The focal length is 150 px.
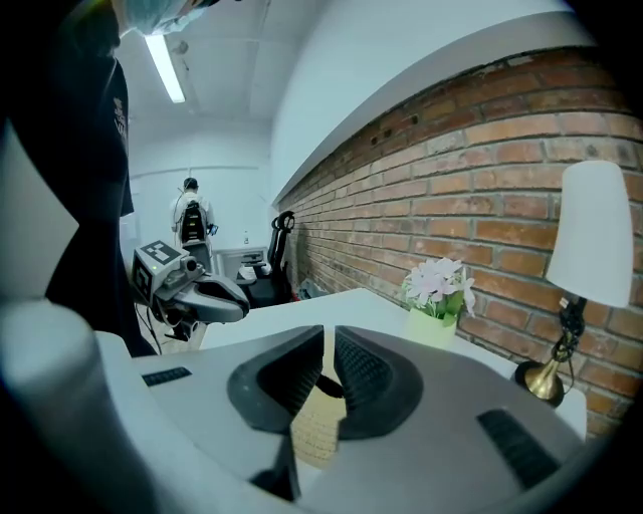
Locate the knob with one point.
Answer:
[326, 386]

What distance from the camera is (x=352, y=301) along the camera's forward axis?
0.546 meters

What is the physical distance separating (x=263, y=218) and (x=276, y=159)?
1065 millimetres

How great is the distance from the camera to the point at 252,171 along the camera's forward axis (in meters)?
2.357

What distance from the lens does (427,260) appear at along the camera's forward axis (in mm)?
378

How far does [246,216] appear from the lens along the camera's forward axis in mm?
2378

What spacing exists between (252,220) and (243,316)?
258.2 cm

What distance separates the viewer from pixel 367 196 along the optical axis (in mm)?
611

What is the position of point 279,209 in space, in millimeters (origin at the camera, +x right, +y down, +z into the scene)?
(-781, -753, 2523)

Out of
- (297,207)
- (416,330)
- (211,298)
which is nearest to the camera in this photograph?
(211,298)

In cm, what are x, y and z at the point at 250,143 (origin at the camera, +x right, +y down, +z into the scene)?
(-136.1, -201.5, 226.8)

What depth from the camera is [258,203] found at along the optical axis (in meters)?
2.459

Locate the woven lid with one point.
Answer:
(312, 427)

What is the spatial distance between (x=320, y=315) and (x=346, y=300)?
0.134 m

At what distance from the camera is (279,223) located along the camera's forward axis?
49.44 inches

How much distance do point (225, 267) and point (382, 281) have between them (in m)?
2.388

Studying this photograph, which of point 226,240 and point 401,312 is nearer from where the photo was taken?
point 401,312

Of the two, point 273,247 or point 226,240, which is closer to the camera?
point 273,247

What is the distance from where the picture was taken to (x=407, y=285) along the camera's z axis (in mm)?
375
